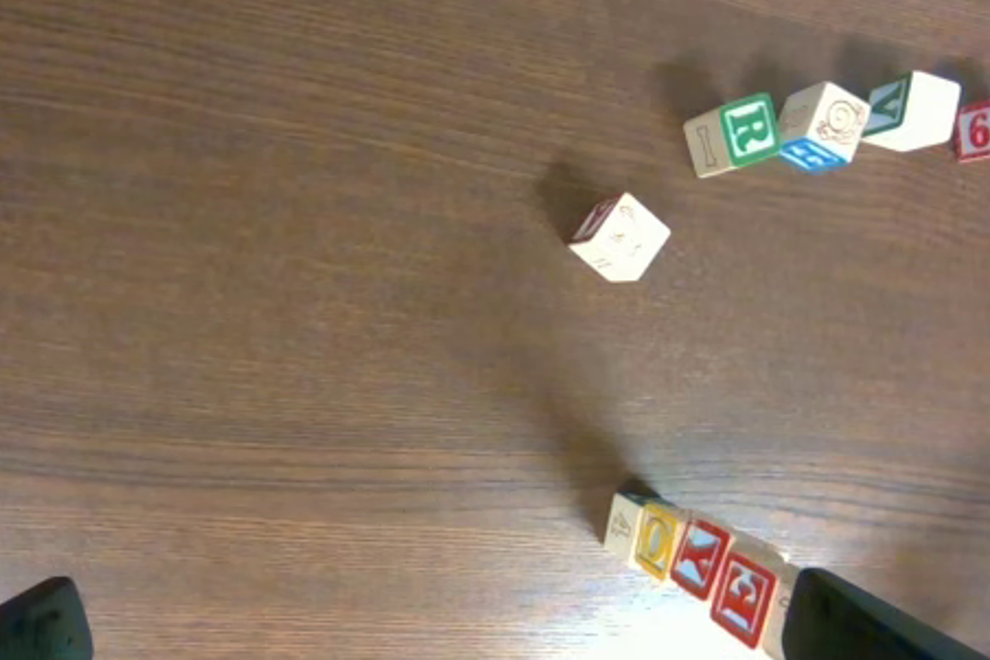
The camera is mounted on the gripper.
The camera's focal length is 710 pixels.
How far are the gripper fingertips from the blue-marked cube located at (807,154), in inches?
about 14.1 in
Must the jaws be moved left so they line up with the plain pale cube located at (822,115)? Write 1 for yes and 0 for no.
0
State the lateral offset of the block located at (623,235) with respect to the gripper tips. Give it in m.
right by 0.084 m
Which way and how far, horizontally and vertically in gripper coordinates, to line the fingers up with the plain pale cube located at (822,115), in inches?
right by 7.4 in / up by 1.1 in
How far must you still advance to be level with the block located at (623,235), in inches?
about 9.9 in
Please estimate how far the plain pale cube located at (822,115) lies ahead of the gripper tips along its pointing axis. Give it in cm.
about 29.6 cm
